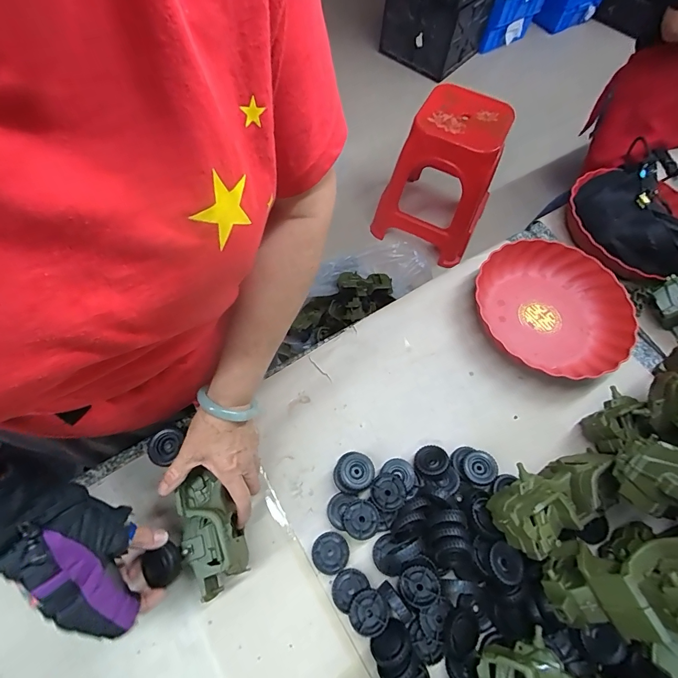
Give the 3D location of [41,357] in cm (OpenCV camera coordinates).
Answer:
(-14.0, 0.9, 17.7)

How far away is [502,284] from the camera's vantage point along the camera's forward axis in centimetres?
66.1

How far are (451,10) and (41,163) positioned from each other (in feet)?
8.641

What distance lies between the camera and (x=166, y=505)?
0.472 m

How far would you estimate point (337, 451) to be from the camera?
20.18 inches

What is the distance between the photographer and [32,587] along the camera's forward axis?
0.304 m

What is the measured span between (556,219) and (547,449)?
0.441m

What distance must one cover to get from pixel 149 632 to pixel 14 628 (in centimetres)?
14.5

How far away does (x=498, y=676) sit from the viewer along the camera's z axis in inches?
14.36

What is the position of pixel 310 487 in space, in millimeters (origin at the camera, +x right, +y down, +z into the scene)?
(-37, 194, 492)

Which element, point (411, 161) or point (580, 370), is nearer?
point (580, 370)

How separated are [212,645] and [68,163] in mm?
485

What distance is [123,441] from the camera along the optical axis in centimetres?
47.7

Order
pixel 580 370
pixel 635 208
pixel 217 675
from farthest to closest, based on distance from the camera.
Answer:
pixel 635 208 → pixel 580 370 → pixel 217 675

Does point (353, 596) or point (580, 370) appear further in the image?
point (580, 370)

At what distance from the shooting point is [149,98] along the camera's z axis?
15.5 cm

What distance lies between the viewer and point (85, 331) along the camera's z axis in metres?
0.186

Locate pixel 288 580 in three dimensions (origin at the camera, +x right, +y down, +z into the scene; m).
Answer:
(-0.060, 0.286, 0.443)

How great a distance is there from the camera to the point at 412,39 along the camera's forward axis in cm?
226.6

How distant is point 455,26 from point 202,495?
2.657 m

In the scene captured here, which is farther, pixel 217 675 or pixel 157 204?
pixel 217 675

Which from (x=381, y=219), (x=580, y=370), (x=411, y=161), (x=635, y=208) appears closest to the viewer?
(x=580, y=370)

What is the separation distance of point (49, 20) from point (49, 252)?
0.267ft
